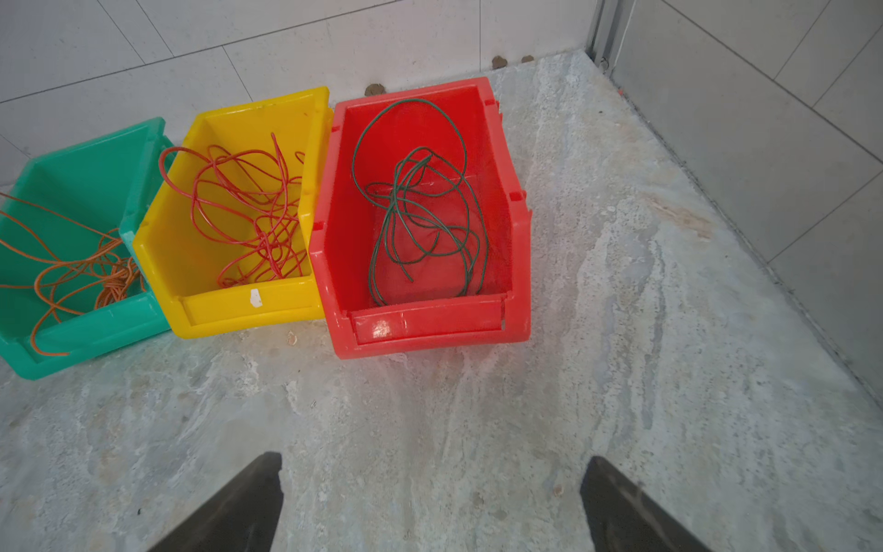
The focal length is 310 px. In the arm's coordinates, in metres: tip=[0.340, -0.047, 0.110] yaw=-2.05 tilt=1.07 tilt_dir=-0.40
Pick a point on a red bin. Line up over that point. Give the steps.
Red bin: at (430, 325)
Going straight down, the gripper lands at: (455, 493)
Gap right in the picture ≈ -0.009 m
Gap up in the picture ≈ 0.080 m
Picture right, in the arm's axes = (cos(yaw), sin(yaw)) = (cos(-2.05), sin(-2.05)) = (-0.461, -0.887)
Picture up, in the arm's axes = (-sin(yaw), cos(yaw)) = (0.887, -0.461)
Move = gap right * picture right + gap up * picture up = -0.009 * (-0.461, -0.887) + 0.080 * (0.887, -0.461) = (0.075, -0.029) m
Goal = tip + move = (0.340, -0.047) + (0.075, -0.029) = (0.415, -0.076) m
Distance to move = sqrt(0.075^2 + (-0.029)^2) = 0.080 m
Lined up before the move (within 0.02 m)? 0.080 >= 0.02, so no
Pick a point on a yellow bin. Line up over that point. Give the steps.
Yellow bin: at (248, 310)
Going straight down, the gripper lands at: (455, 493)
Gap right in the picture ≈ -0.138 m
Gap up in the picture ≈ 0.101 m
Picture right, in the arm's axes = (cos(yaw), sin(yaw)) = (cos(-2.05), sin(-2.05)) = (-0.461, -0.887)
Picture up, in the arm's axes = (-sin(yaw), cos(yaw)) = (0.887, -0.461)
Move = gap right * picture right + gap up * picture up = -0.138 * (-0.461, -0.887) + 0.101 * (0.887, -0.461) = (0.153, 0.076) m
Goal = tip + move = (0.340, -0.047) + (0.153, 0.076) = (0.493, 0.029) m
Distance to move = sqrt(0.153^2 + 0.076^2) = 0.171 m
Lined up before the move (within 0.02 m)? 0.171 >= 0.02, so no
